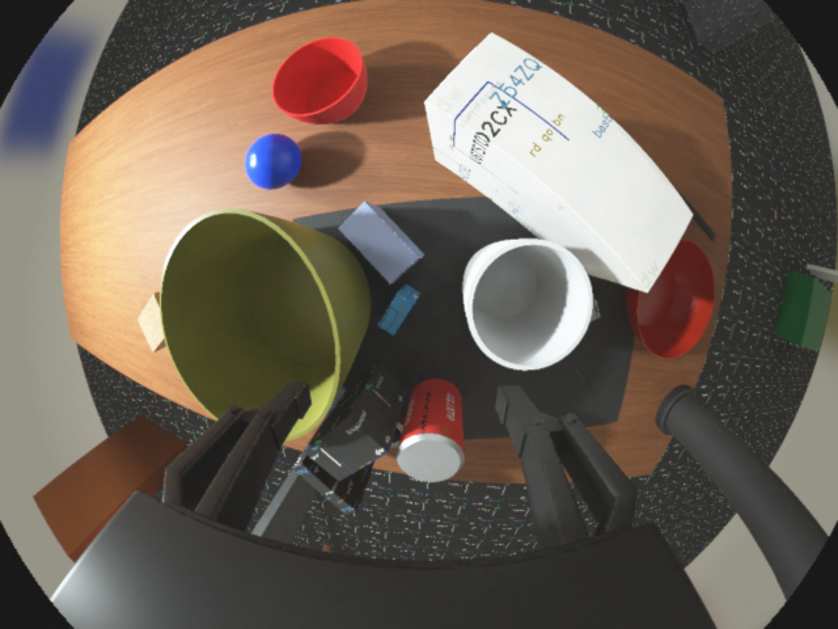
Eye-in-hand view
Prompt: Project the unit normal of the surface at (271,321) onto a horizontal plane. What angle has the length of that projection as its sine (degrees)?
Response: 0 degrees

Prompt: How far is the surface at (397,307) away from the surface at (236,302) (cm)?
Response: 22.7 cm

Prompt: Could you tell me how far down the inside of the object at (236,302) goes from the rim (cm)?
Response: 14.7 cm

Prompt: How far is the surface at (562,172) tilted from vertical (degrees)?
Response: 90 degrees

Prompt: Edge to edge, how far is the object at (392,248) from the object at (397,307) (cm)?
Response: 1.0 cm

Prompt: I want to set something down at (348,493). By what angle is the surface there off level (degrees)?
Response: 89 degrees

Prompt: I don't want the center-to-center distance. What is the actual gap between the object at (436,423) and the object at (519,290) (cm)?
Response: 9.0 cm

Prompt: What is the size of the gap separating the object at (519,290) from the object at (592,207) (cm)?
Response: 1.8 cm

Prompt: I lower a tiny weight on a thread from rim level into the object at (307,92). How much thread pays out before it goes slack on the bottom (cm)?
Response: 6.1 cm

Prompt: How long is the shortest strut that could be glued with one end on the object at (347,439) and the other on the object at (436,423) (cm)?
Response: 0.7 cm

